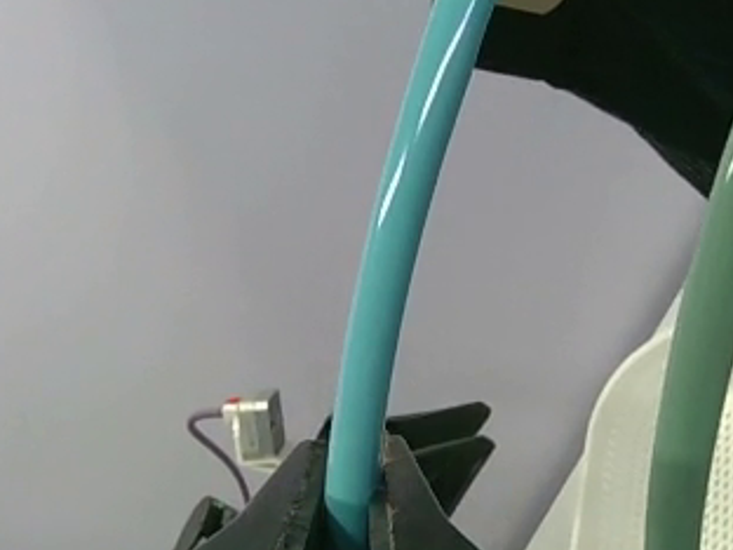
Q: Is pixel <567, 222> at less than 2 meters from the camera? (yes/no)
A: Yes
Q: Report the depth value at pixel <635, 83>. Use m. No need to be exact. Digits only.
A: 0.44
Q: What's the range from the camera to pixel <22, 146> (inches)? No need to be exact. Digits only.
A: 35
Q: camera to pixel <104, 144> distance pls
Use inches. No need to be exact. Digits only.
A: 35
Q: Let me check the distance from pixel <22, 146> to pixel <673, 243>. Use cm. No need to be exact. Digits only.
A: 68
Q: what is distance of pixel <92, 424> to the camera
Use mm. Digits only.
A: 927
